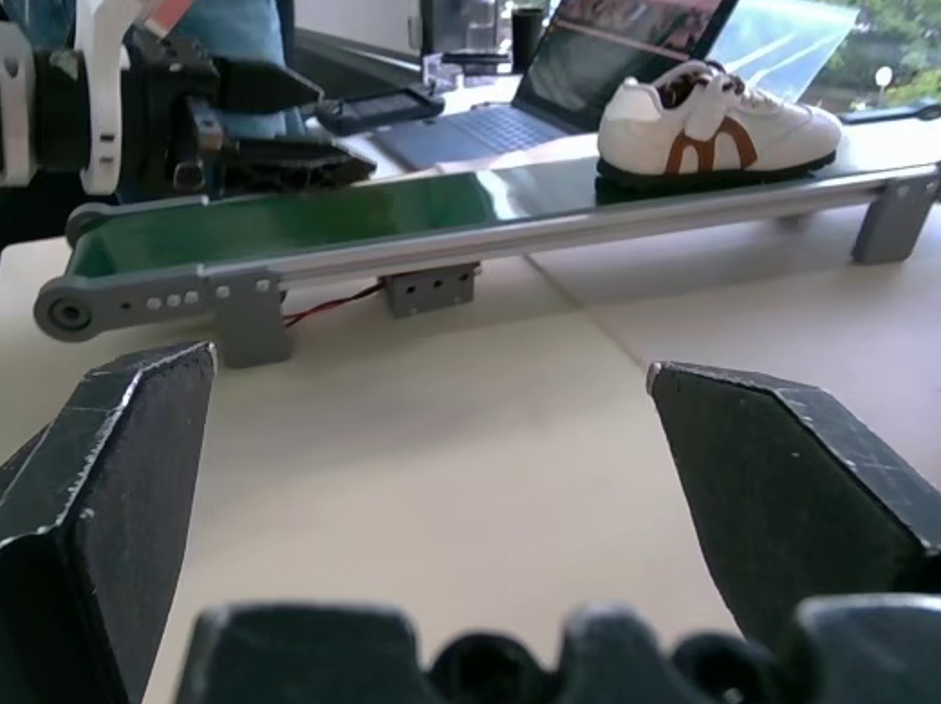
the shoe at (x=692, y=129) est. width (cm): 6.4
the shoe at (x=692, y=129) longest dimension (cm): 14.0
